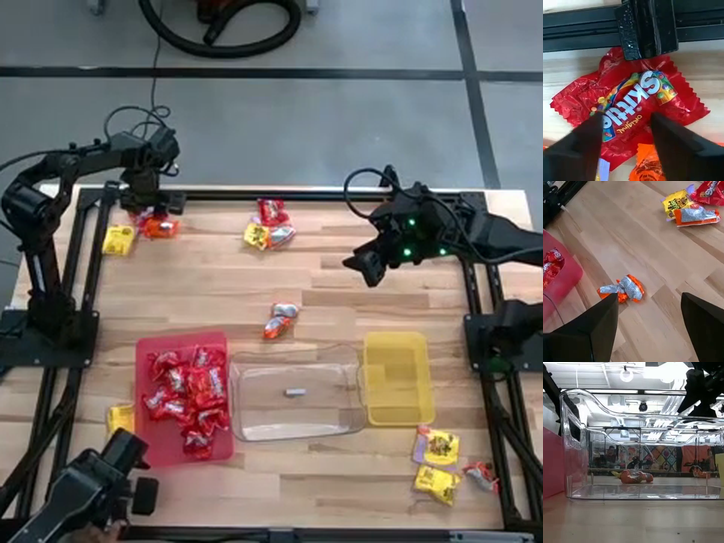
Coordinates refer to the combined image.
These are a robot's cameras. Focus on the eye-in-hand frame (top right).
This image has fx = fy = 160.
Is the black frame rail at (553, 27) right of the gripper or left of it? left
